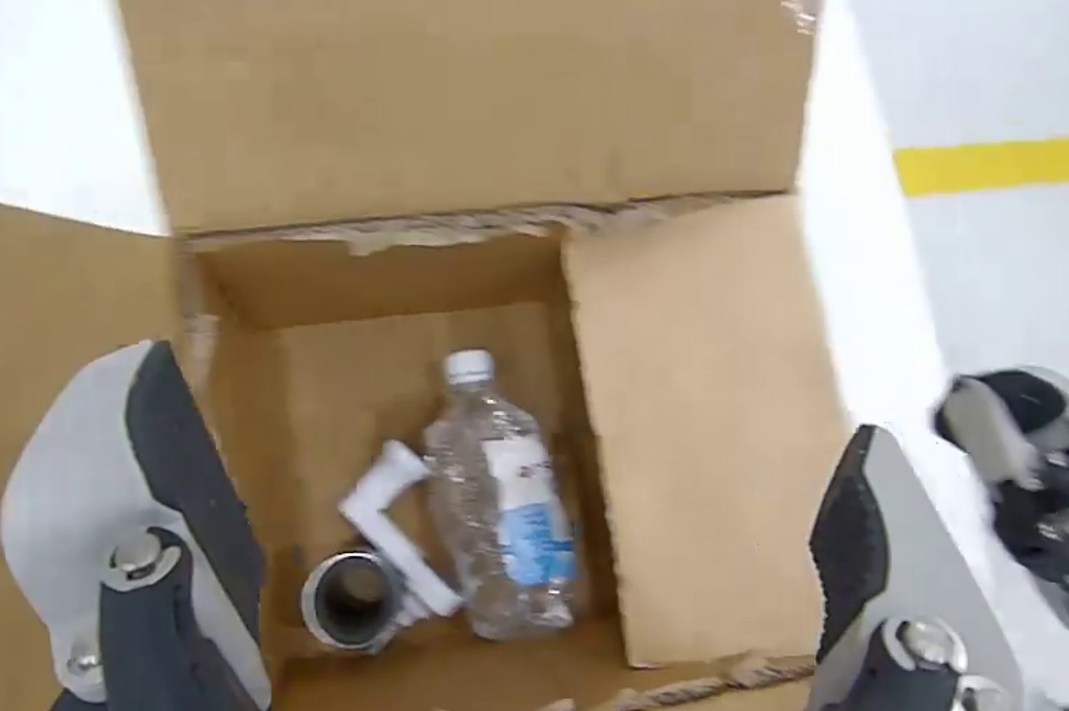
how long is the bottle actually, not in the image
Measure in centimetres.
I'd say 17.2 cm.
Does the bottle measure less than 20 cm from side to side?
yep
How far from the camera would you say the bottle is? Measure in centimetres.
Maybe 38.1 cm.
